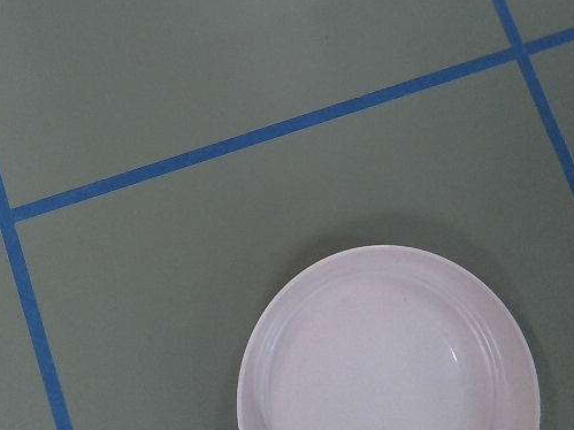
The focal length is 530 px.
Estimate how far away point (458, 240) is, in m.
0.390
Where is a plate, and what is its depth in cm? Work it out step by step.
Position in the image: (384, 337)
Endpoints: (251, 337), (523, 337)
Apparent span = 523 - 251 = 272 px
Real span: about 18.3 cm
Distance from the camera = focal length * real span / apparent span = 530 * 18.3 / 272 = 35.7 cm
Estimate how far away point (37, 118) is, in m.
0.388
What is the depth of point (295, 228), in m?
0.385
